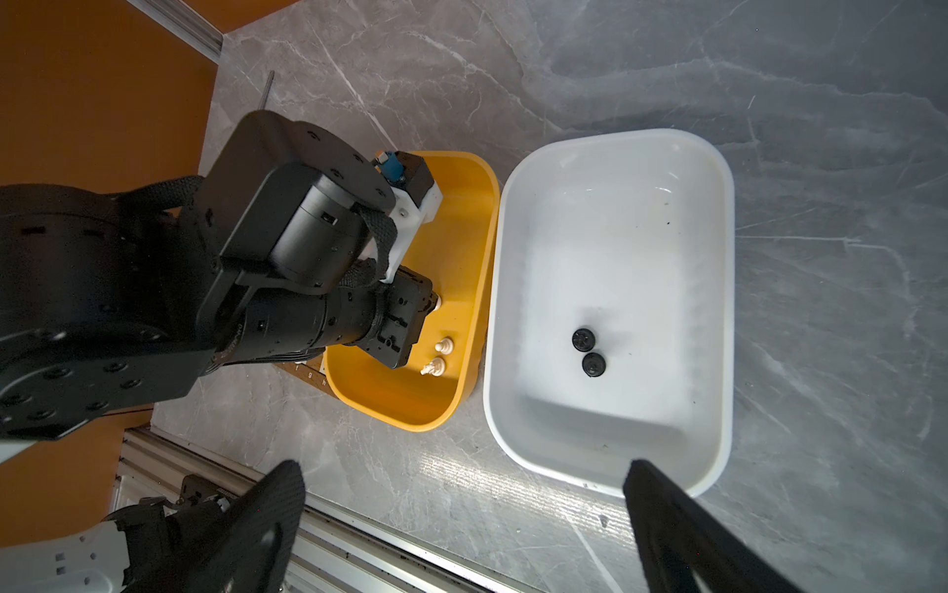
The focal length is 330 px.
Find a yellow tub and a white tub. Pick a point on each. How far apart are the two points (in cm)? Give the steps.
Yellow tub: at (413, 400), depth ≈ 34.8 cm
White tub: at (613, 256), depth ≈ 30.4 cm
Gap across the image ≈ 23.5 cm
Depth gap = 34.8 − 30.4 = 4.4 cm
Straight-line distance = √(gap across the image² + depth gap²) = √(23.5² + 4.4²) = 23.9 cm
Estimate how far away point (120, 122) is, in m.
0.56
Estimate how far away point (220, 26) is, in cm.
66.0
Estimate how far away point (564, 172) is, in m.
0.30
